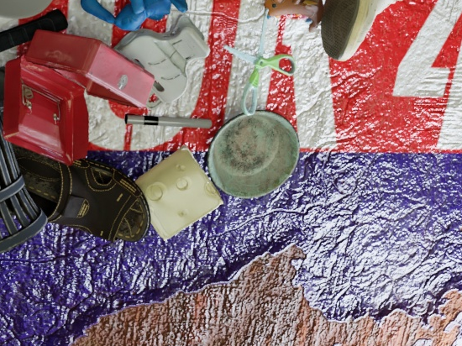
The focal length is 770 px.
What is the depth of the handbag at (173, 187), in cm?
123.3
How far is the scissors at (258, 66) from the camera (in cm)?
119.0
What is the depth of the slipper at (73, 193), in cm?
116.5
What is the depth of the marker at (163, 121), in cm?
122.4
